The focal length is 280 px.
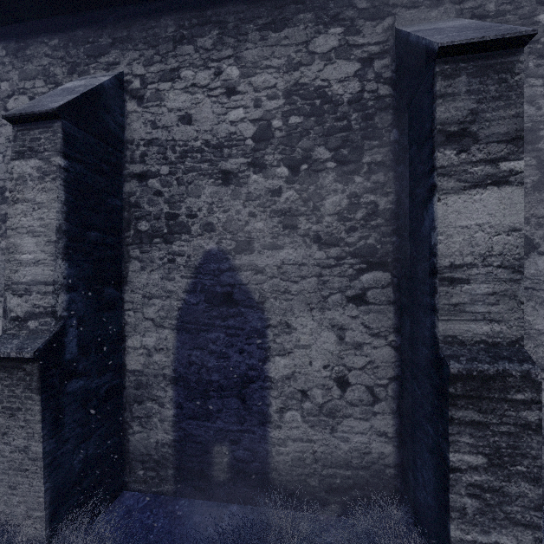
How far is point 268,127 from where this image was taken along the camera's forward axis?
11.8ft

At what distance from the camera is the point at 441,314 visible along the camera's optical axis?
7.35 ft

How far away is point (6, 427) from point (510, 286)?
4862 mm

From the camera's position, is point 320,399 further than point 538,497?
Yes

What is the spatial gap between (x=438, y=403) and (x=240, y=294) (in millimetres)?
2379

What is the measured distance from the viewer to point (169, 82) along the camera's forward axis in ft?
12.5

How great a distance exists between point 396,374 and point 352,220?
1.93 metres

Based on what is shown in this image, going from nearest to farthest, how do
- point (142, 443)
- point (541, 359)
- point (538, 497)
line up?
point (538, 497)
point (541, 359)
point (142, 443)

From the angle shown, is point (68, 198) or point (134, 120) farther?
point (134, 120)

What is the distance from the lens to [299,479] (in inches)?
138

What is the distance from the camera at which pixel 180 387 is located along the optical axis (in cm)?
377

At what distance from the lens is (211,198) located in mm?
3711

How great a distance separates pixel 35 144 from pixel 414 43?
4075 mm

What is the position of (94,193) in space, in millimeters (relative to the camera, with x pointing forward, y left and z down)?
(3441, 2194, -972)

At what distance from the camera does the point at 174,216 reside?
380cm

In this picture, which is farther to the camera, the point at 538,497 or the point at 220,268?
the point at 220,268

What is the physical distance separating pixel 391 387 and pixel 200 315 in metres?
2.56

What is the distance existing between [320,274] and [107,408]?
3.28 m

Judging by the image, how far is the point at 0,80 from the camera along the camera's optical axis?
4.29 meters

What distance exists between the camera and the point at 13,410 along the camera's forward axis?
283cm

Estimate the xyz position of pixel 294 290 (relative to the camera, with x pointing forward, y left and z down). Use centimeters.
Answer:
(352, -28, 24)

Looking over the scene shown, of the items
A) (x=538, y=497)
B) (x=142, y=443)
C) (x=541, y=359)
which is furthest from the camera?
(x=142, y=443)

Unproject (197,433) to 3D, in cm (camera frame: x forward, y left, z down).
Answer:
(373, 99, 217)
